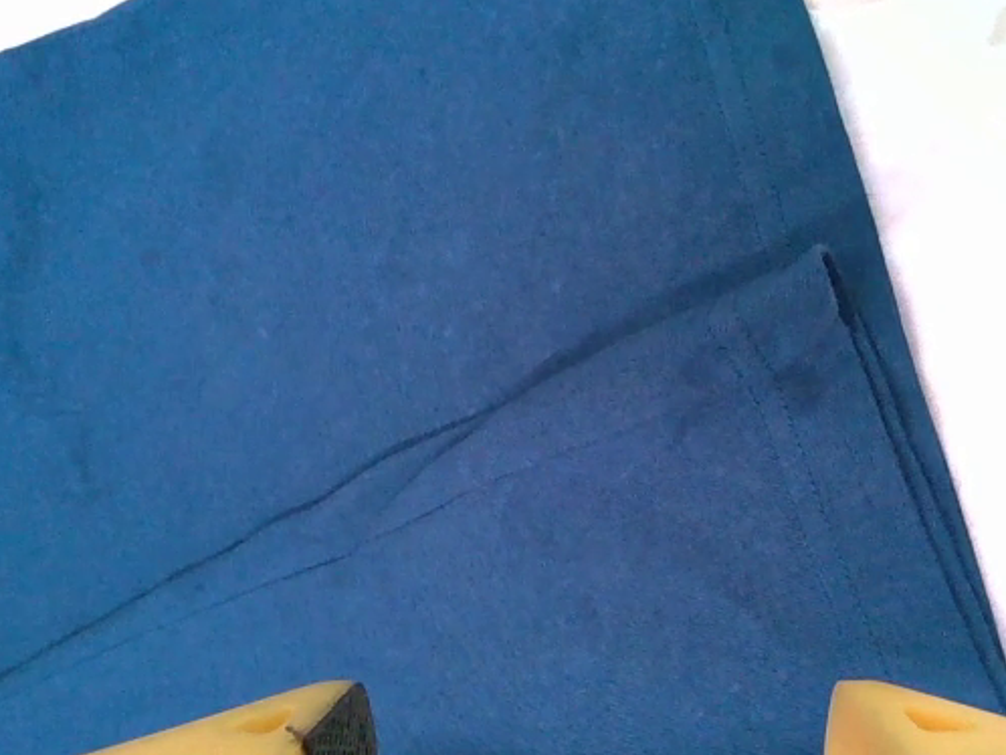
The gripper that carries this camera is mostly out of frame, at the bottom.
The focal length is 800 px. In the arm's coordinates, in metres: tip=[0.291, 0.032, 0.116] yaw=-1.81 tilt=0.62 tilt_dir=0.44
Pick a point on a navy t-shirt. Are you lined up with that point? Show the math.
Navy t-shirt: at (798, 364)
Where the gripper would land if lowered straight down: (774, 577)
Error right in the image ≈ 0.007 m
Error up in the image ≈ 0.050 m
Image right, in the arm's axes = (cos(yaw), sin(yaw)) = (cos(-1.81), sin(-1.81)) = (-0.237, -0.972)
Image up, in the arm's axes = (-sin(yaw), cos(yaw)) = (0.972, -0.237)
Move = error right * image right + error up * image up = 0.007 * (-0.237, -0.972) + 0.050 * (0.972, -0.237) = (0.047, -0.019) m
New position = tip + move = (0.291, 0.032) + (0.047, -0.019) = (0.338, 0.013) m
Distance to move = sqrt(0.047^2 + (-0.019)^2) = 0.051 m
Lined up (within 0.02 m)? 0.051 >= 0.02, so no
